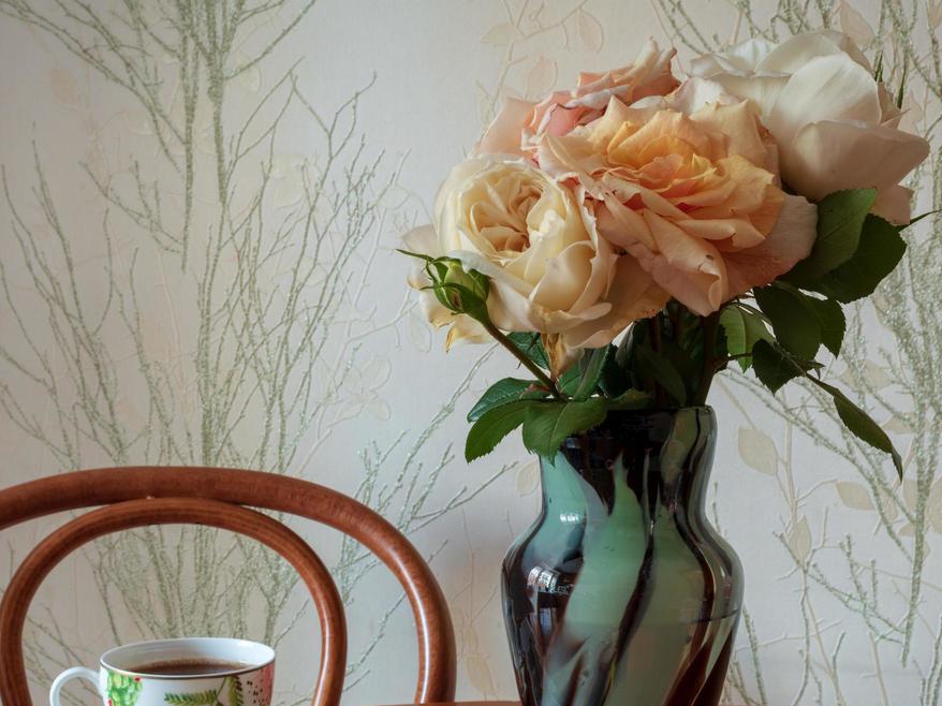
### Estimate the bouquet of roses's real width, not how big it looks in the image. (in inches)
Around 8 in across.

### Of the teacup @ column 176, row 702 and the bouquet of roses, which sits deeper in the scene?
The teacup lies farther out.

